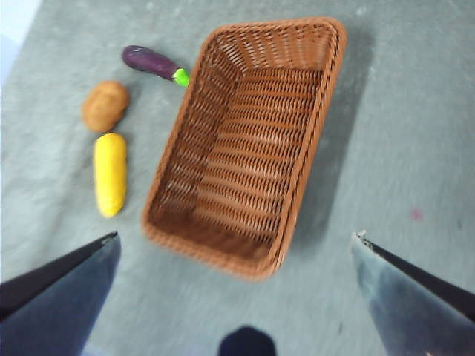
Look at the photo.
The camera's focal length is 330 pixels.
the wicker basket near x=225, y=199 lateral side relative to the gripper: left
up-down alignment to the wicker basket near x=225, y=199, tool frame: 10.7 cm down
